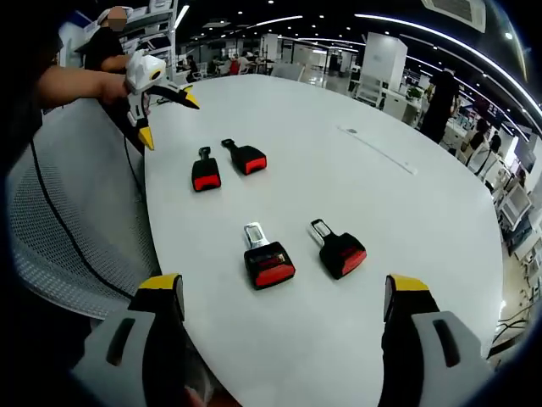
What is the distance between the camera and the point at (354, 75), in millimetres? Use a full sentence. The point at (354, 75) appears at a camera distance of 3388mm.
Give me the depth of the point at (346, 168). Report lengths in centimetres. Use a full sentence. The point at (346, 168) sits 43.2cm from the camera.
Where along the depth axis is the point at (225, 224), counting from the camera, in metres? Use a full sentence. The distance between the lens and the point at (225, 224) is 0.270m.
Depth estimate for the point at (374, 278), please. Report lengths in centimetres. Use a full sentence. The point at (374, 278) appears at a camera distance of 22.0cm.
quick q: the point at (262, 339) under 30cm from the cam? Yes.
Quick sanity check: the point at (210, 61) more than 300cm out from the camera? Yes.
